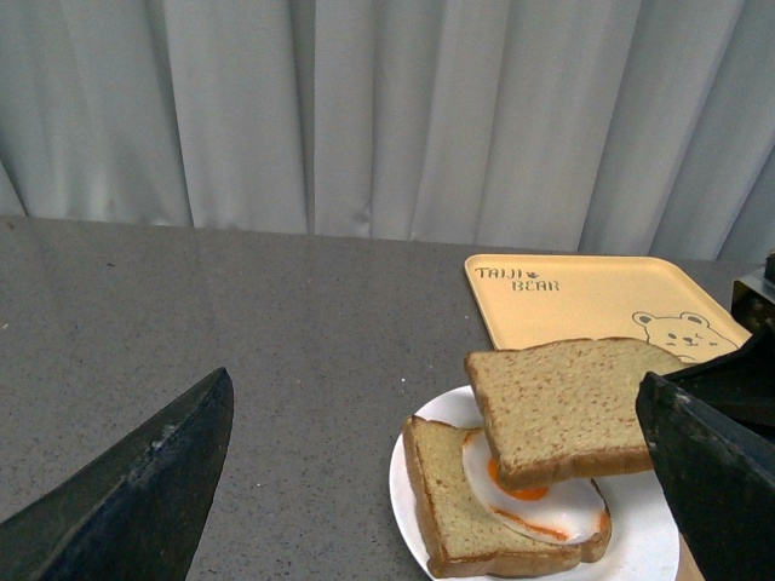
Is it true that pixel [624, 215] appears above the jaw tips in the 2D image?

Yes.

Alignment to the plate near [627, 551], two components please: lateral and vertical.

Right: 151 millimeters / down: 240 millimeters.

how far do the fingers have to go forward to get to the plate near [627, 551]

About 113 millimeters.

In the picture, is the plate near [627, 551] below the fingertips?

Yes.

